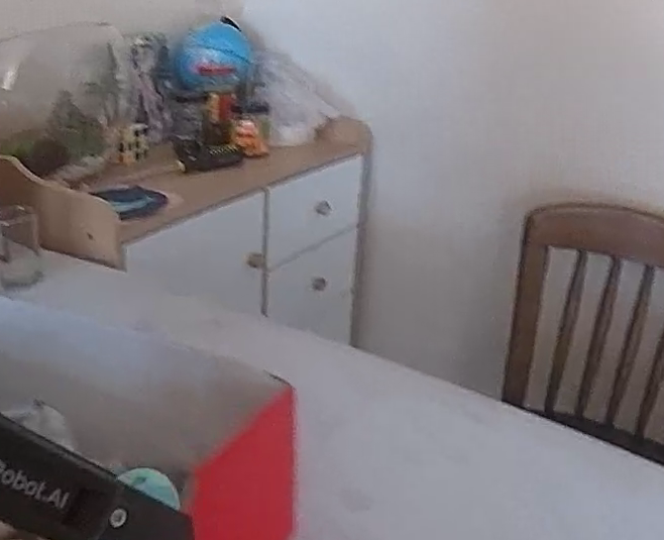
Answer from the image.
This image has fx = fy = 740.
the surface at 86,482 z distance from camera:
0.161 m
the surface at 232,335 depth:
0.683 m
the surface at 450,126 depth value:
1.242 m
estimated depth of the surface at 418,77:
1.246 m
distance the surface at 529,107 to the surface at 520,343:
0.380 m
the surface at 272,171 depth estimate:
1.134 m
depth to the surface at 529,107:
1.163 m
